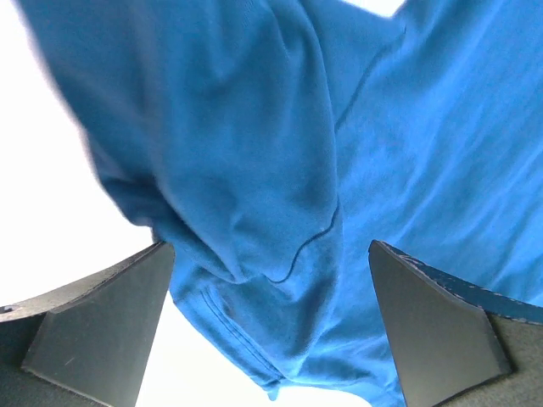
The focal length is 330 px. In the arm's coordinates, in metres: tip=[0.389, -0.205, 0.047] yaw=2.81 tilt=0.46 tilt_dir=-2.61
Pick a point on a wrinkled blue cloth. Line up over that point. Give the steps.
Wrinkled blue cloth: pixel (277, 135)
Where the gripper would land: (251, 225)
Offset right in the image ≈ 0.014 m
Offset up in the image ≈ 0.046 m
Image right, in the arm's axes = (cos(yaw), sin(yaw)) = (cos(2.81), sin(2.81)) = (-0.946, 0.326)
Image up, in the arm's axes = (-sin(yaw), cos(yaw)) = (-0.326, -0.946)
Move = offset right · image right + offset up · image up = 0.014 · (-0.946, 0.326) + 0.046 · (-0.326, -0.946) = (-0.028, -0.039) m
New position = tip + move = (0.389, -0.205) + (-0.028, -0.039) = (0.361, -0.244) m
Length of the move = √((-0.028)² + (-0.039)²) = 0.048 m
Lined up before moving (within 0.02 m)? 0.048 ≥ 0.02, so no
